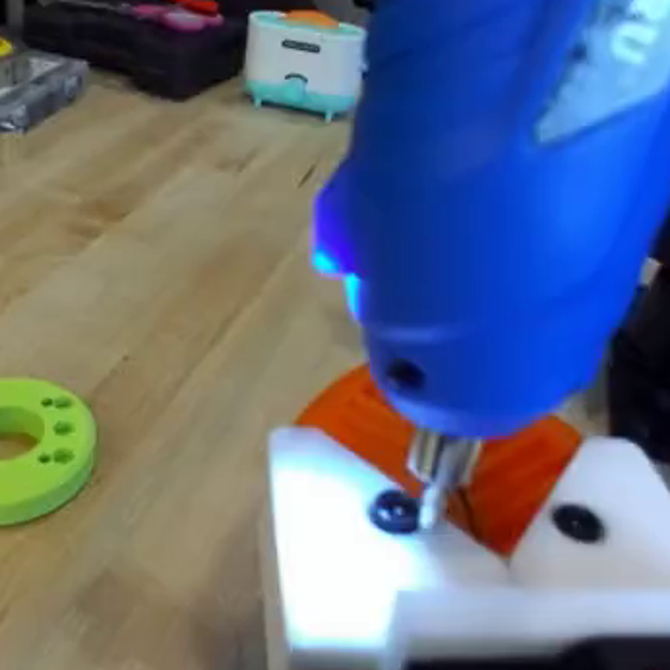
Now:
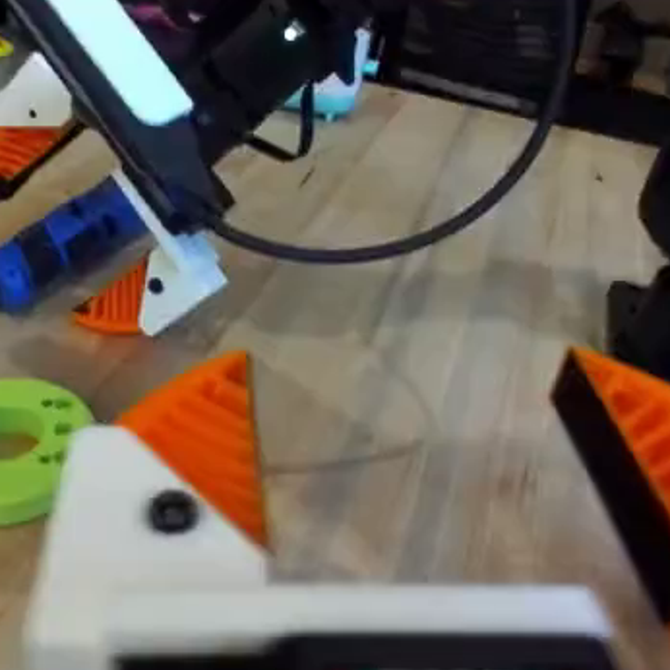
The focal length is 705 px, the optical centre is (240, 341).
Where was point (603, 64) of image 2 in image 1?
hidden
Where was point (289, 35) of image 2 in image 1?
moved
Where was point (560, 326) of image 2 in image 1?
hidden
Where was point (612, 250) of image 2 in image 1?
hidden
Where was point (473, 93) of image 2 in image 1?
hidden
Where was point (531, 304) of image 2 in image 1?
hidden
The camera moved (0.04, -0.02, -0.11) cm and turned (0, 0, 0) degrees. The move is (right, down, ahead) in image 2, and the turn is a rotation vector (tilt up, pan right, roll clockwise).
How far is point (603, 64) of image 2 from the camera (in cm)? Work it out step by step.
In image 1: hidden, so can't triangulate
Depth ≈ 180.4 cm
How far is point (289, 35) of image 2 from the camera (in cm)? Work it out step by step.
In image 1: it moved, so can't triangulate
Depth ≈ 36.7 cm
